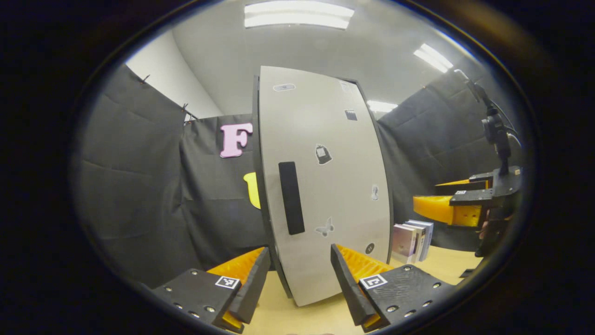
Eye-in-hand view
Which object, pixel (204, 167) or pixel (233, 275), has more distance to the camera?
pixel (204, 167)

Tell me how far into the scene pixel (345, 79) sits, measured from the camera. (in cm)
40.7

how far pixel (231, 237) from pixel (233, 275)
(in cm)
82.9

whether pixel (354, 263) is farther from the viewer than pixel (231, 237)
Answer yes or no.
No.

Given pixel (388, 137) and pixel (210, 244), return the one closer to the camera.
pixel (210, 244)

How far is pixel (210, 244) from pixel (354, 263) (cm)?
92.7

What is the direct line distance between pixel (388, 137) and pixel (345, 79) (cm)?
64.1

